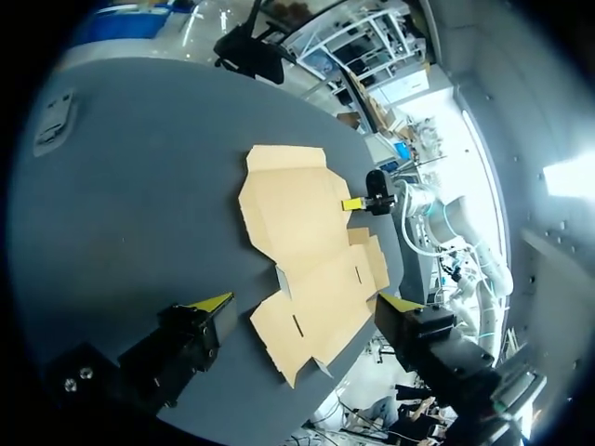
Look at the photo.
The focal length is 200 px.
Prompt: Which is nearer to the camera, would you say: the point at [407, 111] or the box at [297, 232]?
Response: The box at [297, 232]

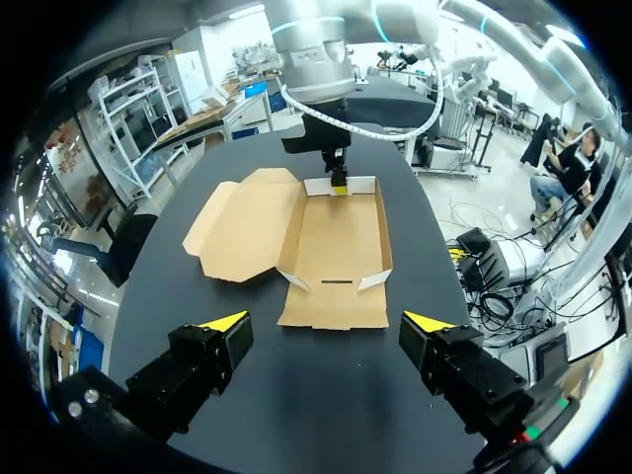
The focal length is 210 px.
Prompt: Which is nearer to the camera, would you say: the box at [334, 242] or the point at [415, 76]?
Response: The box at [334, 242]

